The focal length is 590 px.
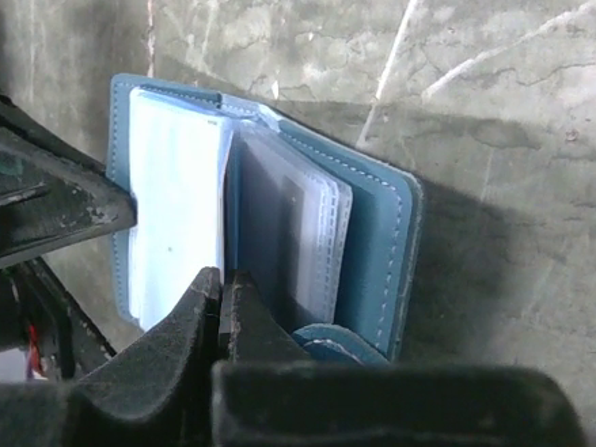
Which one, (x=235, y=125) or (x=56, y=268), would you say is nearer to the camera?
(x=235, y=125)

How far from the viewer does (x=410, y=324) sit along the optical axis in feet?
0.469

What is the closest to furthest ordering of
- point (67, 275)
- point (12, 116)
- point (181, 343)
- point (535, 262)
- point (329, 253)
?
point (181, 343) < point (535, 262) < point (329, 253) < point (12, 116) < point (67, 275)

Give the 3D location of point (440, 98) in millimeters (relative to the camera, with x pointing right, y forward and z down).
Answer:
(29, 125, -26)

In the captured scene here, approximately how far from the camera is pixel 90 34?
0.280m

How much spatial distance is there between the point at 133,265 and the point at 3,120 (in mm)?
80

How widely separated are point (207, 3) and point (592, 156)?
0.435 feet

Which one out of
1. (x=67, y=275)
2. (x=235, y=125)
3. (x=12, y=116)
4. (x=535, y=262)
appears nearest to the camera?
(x=535, y=262)

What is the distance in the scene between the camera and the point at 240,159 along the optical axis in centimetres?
16.8

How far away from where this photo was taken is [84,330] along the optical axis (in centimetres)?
36.4

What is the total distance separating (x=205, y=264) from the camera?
18.7 centimetres

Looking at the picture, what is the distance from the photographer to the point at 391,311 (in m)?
0.136

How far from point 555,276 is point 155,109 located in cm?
13.7

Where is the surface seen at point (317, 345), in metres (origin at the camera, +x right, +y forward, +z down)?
(0.004, 0.138, 0.028)

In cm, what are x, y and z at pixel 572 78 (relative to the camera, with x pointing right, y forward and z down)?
(4.6, 10.3, -2.5)

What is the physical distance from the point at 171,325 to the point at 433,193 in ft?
0.208

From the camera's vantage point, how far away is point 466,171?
0.404 feet

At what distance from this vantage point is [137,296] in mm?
234

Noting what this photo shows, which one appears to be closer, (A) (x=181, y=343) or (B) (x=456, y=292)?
(A) (x=181, y=343)

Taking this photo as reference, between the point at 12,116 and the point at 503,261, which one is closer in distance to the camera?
the point at 503,261

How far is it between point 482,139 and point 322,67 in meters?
0.051

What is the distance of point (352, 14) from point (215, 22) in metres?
0.064

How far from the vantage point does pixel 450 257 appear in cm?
13.0
